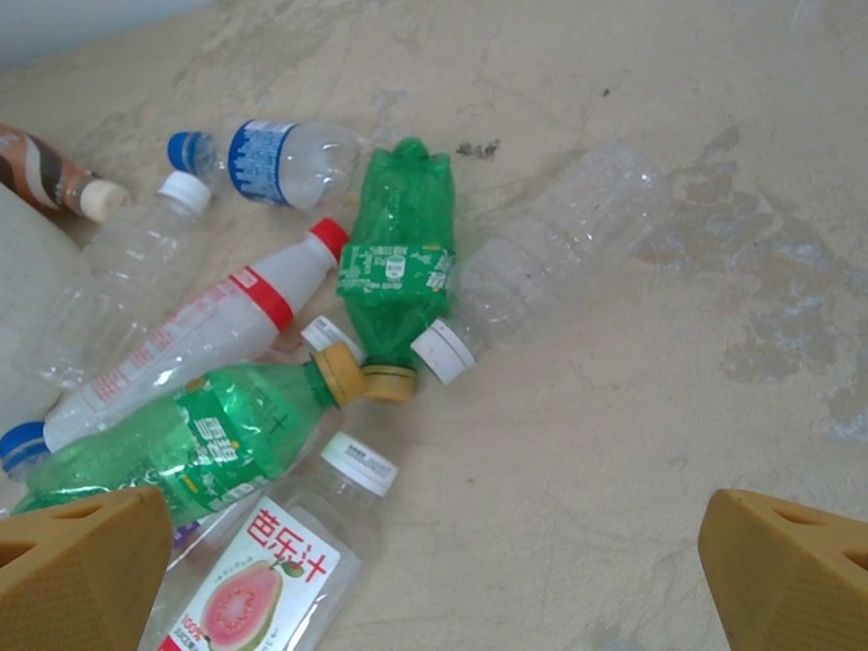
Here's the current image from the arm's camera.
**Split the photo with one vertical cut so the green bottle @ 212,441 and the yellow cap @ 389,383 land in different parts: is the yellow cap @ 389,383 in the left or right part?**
Right.

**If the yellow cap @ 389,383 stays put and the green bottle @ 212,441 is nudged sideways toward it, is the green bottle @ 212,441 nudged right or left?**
Right.

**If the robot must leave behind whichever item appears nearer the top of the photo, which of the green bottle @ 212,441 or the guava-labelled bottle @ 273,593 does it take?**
The guava-labelled bottle.

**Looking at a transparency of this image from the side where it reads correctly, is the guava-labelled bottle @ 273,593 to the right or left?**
Left.

